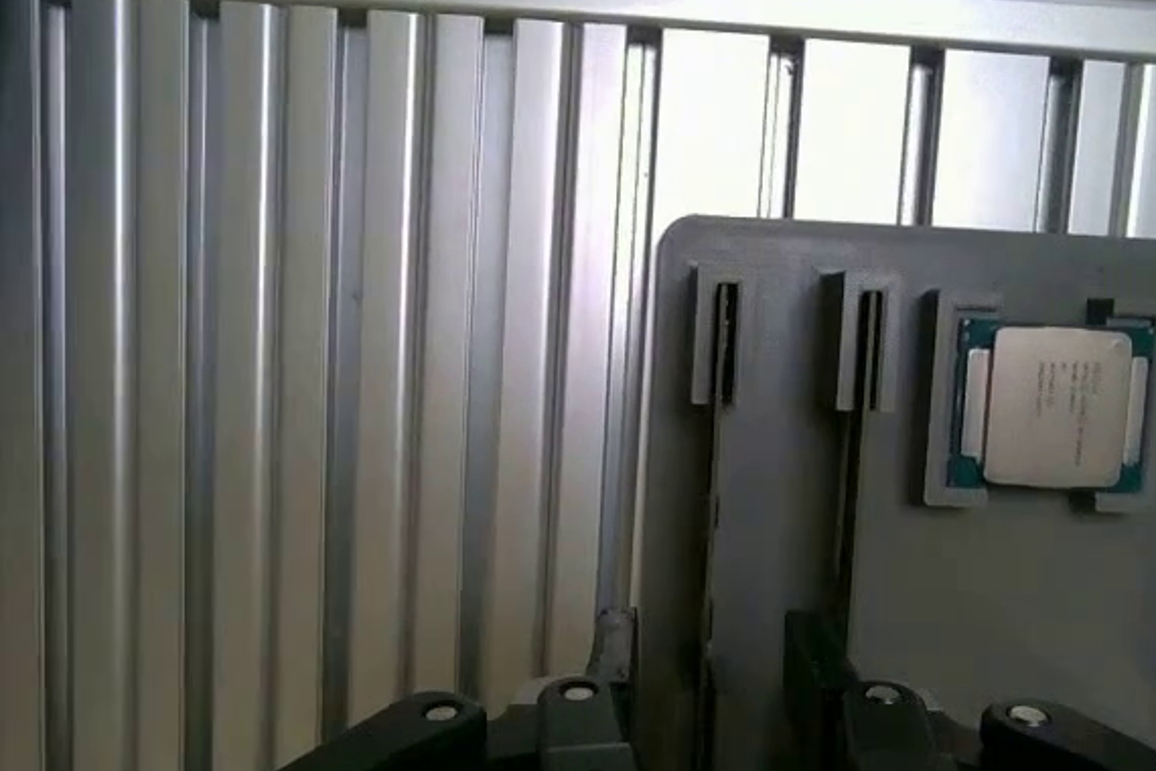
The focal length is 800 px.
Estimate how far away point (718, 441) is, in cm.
21.1
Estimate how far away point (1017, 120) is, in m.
0.223
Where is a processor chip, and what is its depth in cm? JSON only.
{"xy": [1061, 380], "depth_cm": 20.9}
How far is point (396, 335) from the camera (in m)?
0.221
